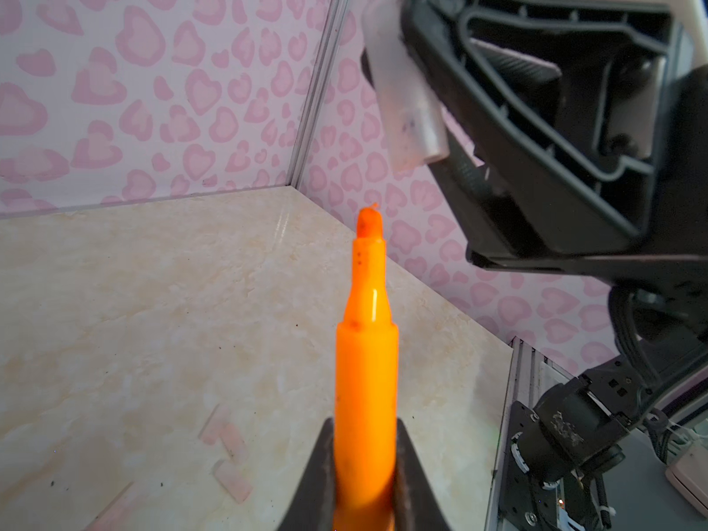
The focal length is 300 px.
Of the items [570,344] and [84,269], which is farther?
[570,344]

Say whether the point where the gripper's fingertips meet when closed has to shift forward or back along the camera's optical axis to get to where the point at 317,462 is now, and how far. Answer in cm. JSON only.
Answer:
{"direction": "back", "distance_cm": 2.7}

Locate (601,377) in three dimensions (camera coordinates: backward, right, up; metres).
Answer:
(-0.351, 0.298, -0.126)

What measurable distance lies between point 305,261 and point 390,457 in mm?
556

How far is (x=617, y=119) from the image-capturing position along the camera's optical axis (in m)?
0.083

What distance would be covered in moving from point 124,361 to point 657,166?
1.447ft

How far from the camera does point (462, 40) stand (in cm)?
6.8

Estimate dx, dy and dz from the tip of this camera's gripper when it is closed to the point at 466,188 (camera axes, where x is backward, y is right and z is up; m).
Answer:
(-0.001, 0.035, 0.074)

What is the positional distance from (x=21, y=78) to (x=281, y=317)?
17.49 inches

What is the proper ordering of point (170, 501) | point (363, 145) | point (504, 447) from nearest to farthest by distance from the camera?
point (170, 501) → point (504, 447) → point (363, 145)

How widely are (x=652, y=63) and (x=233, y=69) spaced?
692mm

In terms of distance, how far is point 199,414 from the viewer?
32.3 cm

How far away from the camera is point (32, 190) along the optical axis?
0.461m

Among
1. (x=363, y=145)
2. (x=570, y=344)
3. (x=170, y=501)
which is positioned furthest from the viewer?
(x=363, y=145)

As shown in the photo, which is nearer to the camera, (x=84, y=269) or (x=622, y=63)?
(x=622, y=63)

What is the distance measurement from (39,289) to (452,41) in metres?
0.501

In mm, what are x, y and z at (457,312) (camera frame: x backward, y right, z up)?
(-683, 239, -102)

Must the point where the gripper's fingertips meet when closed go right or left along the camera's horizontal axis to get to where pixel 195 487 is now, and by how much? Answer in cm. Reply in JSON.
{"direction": "left", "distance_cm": 14.6}

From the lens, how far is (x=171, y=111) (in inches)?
21.89

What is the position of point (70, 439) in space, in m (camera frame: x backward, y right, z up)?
(-0.269, -0.251, -0.144)

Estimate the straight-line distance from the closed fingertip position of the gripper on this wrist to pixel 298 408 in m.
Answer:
0.306

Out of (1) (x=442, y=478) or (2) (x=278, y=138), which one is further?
(2) (x=278, y=138)

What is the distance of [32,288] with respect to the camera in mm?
362

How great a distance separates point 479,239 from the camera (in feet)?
0.367

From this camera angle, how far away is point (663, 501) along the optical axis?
464 millimetres

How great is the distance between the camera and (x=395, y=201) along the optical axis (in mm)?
779

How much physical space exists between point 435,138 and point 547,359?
0.768 m
